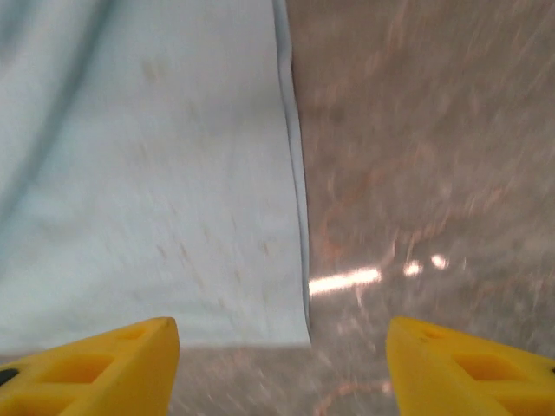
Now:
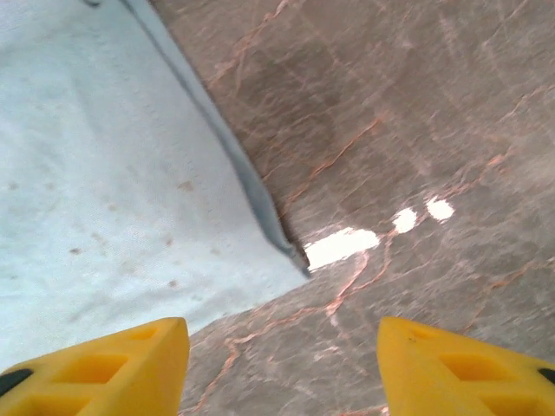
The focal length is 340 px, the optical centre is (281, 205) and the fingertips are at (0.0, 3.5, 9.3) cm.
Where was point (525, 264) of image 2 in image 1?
[510, 277]
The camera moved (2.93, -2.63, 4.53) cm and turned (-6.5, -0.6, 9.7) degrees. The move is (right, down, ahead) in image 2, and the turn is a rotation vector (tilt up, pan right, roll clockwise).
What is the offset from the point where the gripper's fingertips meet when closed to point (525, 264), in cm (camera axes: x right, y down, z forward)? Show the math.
Match in image 1: (510, 277)
Lens distortion: small
With the camera's turn undone = (510, 277) rotated by (6.5, 0.6, -9.7) degrees = (518, 199)
Parallax in y = 199 - 264 = -65 px
Pixels from centre = 199 - 205 = -6 px
Depth = (focal length × move down - pixels from centre × move ahead) / parallax = (340 × (-2.63) - (-6) × 4.53) / (-65) = (-894.2 - (-27.18)) / (-65) = -867.02 / (-65) = 13.3 cm
Right of the camera ≈ 9.7 cm
Down from the camera ≈ 2.4 cm
Offset = (right, down, depth) - fingertips = (9.7, 2.4, 13.3) - (0.0, 3.5, 9.3) = (9.7, -1.1, 4.0) cm
Between the fingers? no
